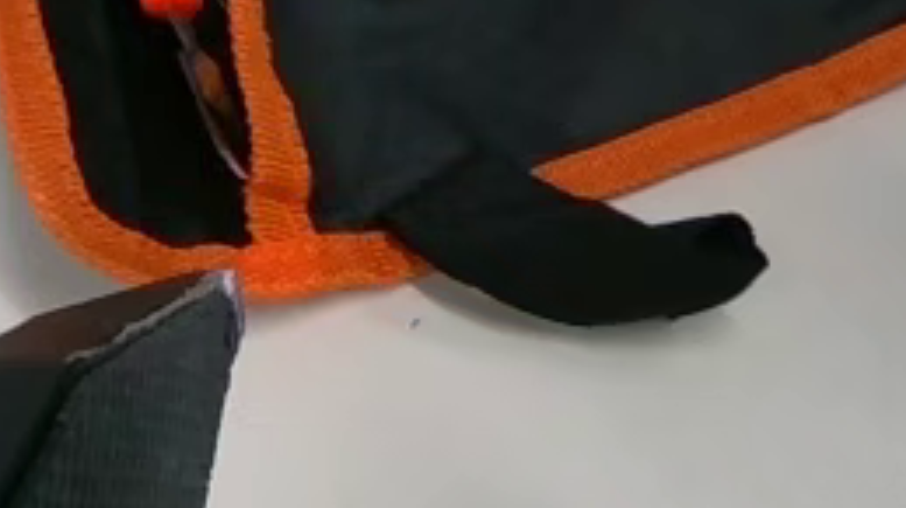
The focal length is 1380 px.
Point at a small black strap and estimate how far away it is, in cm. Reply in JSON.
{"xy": [561, 257], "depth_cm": 20.9}
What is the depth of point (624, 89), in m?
0.233
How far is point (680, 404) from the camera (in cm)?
19.6
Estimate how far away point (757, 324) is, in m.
0.207
